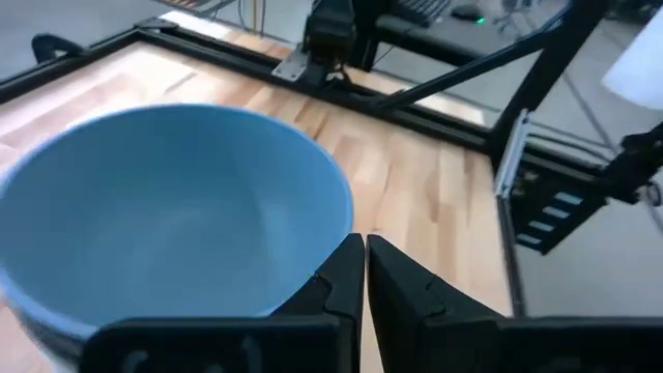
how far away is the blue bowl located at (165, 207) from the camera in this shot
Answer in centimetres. 19.3
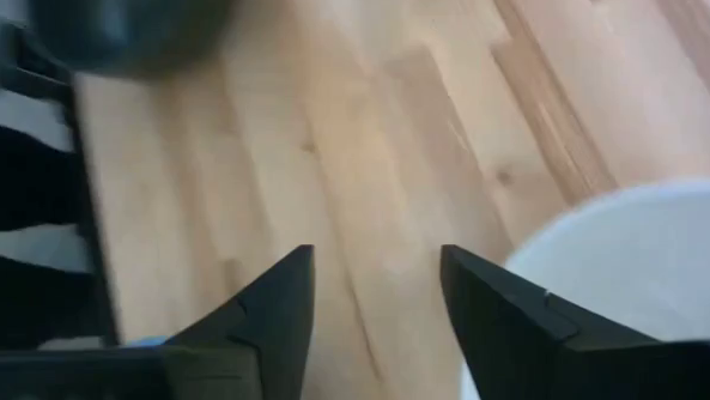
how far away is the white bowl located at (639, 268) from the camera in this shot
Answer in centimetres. 18.5
